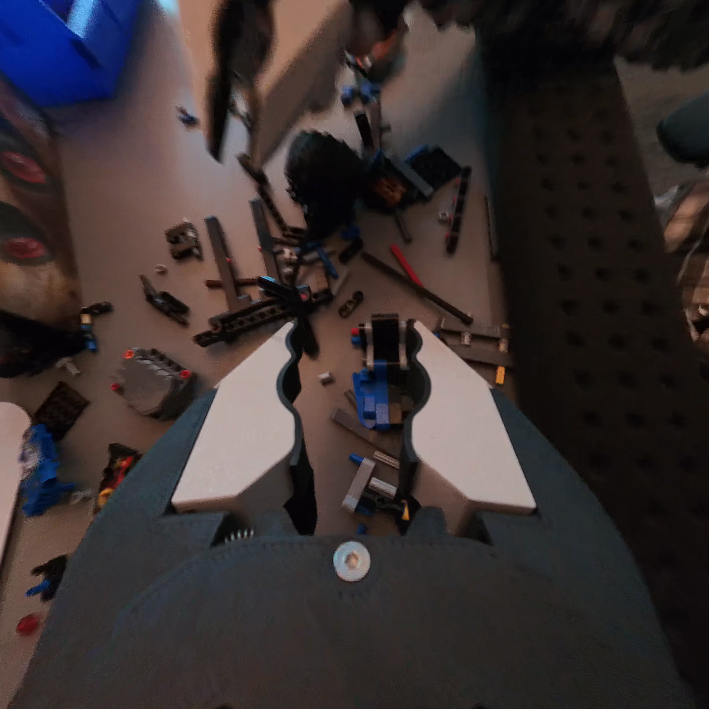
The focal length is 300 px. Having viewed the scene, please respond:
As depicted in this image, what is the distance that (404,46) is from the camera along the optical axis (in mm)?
276

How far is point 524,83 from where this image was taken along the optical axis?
0.222 meters

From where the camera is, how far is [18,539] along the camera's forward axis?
204 mm

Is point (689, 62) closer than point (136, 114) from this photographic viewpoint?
Yes

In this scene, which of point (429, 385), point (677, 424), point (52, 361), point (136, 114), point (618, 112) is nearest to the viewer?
point (429, 385)

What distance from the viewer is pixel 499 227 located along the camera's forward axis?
0.673 feet

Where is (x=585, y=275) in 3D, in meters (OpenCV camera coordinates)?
(0.139, -0.048, 0.179)

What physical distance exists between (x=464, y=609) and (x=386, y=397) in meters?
0.141

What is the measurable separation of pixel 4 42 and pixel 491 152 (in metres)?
0.423

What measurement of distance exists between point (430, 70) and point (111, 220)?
0.315 m

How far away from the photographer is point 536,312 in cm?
17.8

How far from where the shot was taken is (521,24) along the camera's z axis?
21.2 centimetres

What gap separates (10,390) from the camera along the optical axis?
23.5cm

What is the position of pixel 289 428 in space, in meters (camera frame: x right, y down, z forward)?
(-0.017, 0.019, 0.078)

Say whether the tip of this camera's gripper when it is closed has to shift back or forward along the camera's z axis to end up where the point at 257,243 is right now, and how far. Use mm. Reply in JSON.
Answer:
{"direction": "forward", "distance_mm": 90}

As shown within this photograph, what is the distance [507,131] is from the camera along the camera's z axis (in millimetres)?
214

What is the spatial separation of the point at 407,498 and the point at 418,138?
0.275 meters

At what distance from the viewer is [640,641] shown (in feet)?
0.144

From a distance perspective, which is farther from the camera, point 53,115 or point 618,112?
point 53,115

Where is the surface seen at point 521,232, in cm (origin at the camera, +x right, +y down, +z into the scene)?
(10.8, -7.9, 19.3)

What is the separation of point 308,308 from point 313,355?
0.112 feet

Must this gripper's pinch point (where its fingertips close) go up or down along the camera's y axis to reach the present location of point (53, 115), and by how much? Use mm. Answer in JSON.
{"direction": "up", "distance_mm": 236}

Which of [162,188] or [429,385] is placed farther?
[162,188]

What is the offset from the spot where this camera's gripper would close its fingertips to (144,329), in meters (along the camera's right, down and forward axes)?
(-0.165, -0.004, 0.082)

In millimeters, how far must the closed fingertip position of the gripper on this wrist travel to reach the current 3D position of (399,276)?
77

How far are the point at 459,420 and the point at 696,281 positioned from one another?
0.246 meters

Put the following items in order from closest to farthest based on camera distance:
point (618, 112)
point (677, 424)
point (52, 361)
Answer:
point (677, 424) → point (618, 112) → point (52, 361)
